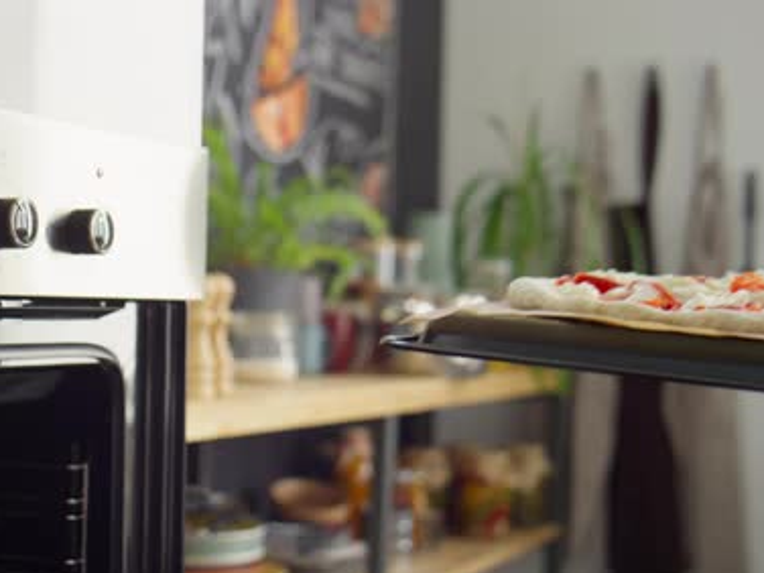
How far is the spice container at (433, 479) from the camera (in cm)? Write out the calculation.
Opposite edges: (430, 445), (430, 505)
Actual size ≈ 12.1 cm
Size in pixels = 505 − 445 = 60 px
Focal length ≈ 1260 px
Distance from the camera = focal length × actual size / size in pixels = 1260 × 12.1 / 60 = 254.1 cm
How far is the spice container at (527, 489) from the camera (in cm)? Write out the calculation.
Opposite edges: (529, 442), (533, 525)
Actual size ≈ 17.5 cm
Size in pixels = √((533 − 529)² + (525 − 442)²) = 83 px
Distance from the camera = focal length × actual size / size in pixels = 1260 × 17.5 / 83 = 265.7 cm
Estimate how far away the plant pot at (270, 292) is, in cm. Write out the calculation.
Opposite edges: (235, 287), (320, 296)
Actual size ≈ 13.3 cm
Size in pixels = √((320 − 235)² + (296 − 287)²) = 85 px
Distance from the camera = focal length × actual size / size in pixels = 1260 × 13.3 / 85 = 197.2 cm
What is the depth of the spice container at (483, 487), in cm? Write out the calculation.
Opposite edges: (483, 448), (483, 538)
Actual size ≈ 18.2 cm
Size in pixels = 538 − 448 = 90 px
Distance from the camera = focal length × actual size / size in pixels = 1260 × 18.2 / 90 = 254.8 cm
